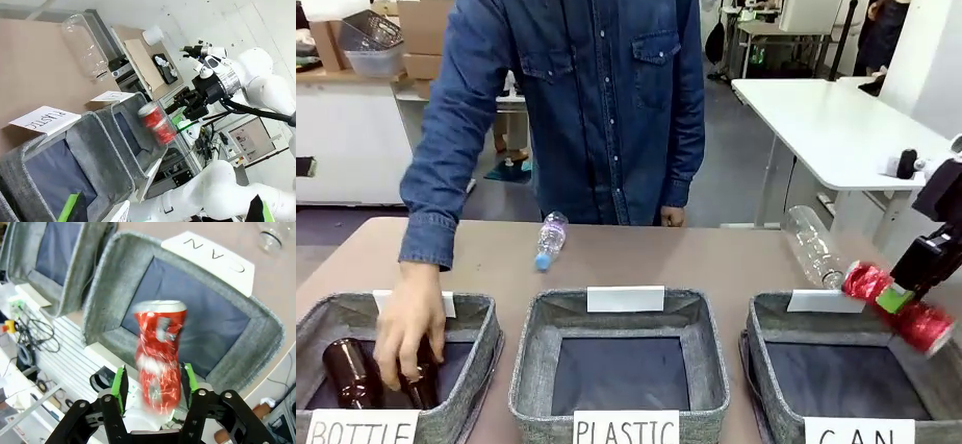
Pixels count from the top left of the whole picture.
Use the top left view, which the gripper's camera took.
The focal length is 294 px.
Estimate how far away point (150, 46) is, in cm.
272.1
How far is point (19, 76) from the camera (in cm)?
69.4
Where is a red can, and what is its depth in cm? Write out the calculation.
Position in the image: (161, 125)
Edge pixels: (150, 129), (166, 116)
Apparent size = sqrt((166 - 150)**2 + (129 - 116)**2) = 21 px
Actual size ~ 7.1 cm
Distance from the camera = focal length * actual size / apparent size = 294 * 7.1 / 21 = 99.4 cm
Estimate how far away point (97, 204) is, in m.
0.70
